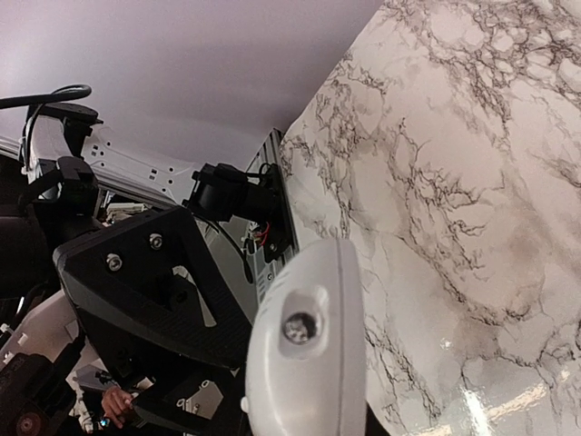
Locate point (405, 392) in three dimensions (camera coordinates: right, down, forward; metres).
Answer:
(0.104, 0.151, 0.225)

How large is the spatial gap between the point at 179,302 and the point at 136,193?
341 mm

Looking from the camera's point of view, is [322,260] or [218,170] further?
[218,170]

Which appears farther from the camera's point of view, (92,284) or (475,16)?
(475,16)

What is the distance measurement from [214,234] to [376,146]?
55.8 centimetres

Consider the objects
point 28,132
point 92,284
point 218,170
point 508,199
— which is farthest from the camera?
point 218,170

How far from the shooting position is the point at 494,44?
23.3cm

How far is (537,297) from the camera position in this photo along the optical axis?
0.159m

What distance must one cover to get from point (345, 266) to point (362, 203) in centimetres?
29.0

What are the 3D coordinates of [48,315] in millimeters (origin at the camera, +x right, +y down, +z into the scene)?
(-118, 50, 121)

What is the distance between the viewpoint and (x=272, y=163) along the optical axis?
0.600 m

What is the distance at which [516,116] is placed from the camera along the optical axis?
0.670 ft

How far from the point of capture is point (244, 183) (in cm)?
48.9

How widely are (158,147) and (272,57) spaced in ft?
1.112

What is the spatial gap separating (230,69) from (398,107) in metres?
0.363

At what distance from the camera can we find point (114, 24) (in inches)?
17.78

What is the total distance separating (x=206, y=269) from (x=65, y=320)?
0.086m

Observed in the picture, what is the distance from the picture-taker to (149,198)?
17.82 inches

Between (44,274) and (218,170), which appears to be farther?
(218,170)

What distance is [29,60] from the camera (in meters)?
0.453

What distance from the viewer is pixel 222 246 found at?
738mm

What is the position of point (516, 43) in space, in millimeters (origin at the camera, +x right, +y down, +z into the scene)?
(223, -165, 209)

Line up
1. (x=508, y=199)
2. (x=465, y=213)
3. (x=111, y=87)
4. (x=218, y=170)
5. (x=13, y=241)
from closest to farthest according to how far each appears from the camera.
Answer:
(x=13, y=241) → (x=508, y=199) → (x=465, y=213) → (x=218, y=170) → (x=111, y=87)
